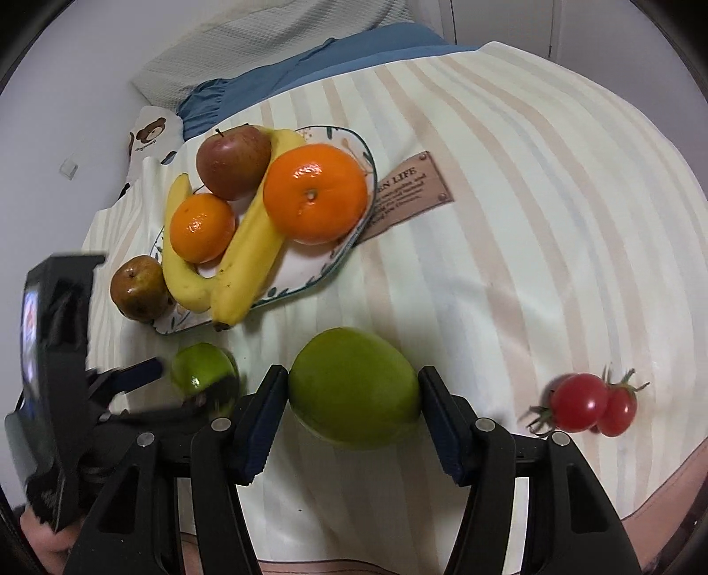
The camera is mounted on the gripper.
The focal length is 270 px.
Say the depth of the surface at [308, 496]. Round it.

14 cm.

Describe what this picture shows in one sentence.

A black gripper is positioned around a round green fruit on a cloth-covered table, with a plate of fruit behind it and small red tomatoes to the right.

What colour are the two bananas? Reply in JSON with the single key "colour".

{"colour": "yellow"}

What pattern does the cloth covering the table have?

Wide pale stripes

Which is further off, the surface at [160, 338] or the surface at [184, 128]?

The surface at [184, 128].

